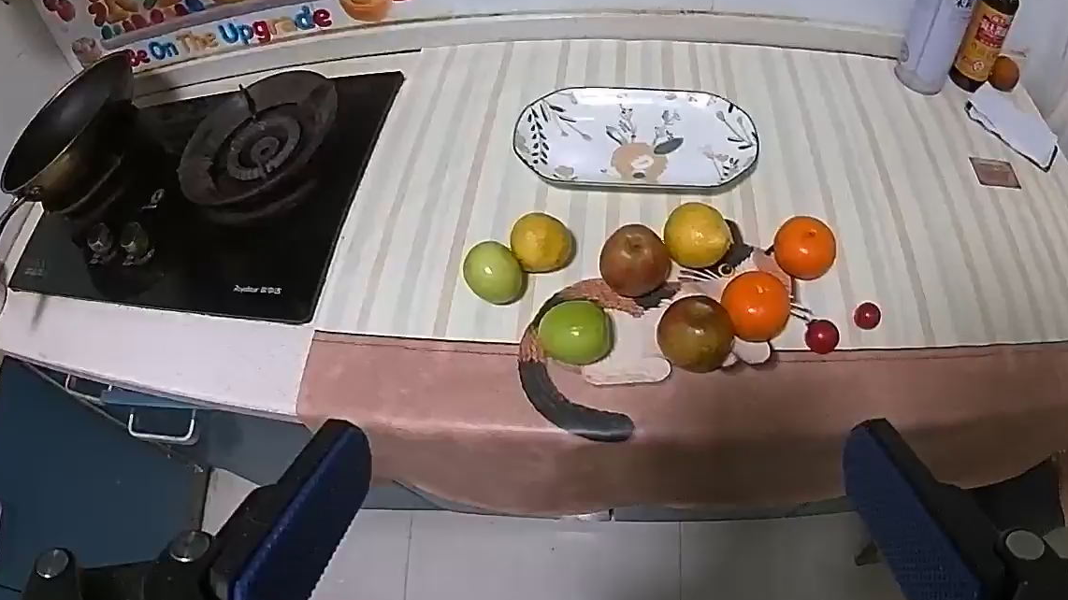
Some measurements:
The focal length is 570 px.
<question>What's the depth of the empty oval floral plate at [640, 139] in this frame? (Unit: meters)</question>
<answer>About 0.661 meters</answer>
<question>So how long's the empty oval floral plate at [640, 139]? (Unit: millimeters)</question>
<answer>About 286 millimeters</answer>
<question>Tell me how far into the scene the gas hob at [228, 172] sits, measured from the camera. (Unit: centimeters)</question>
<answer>About 63.8 centimeters</answer>
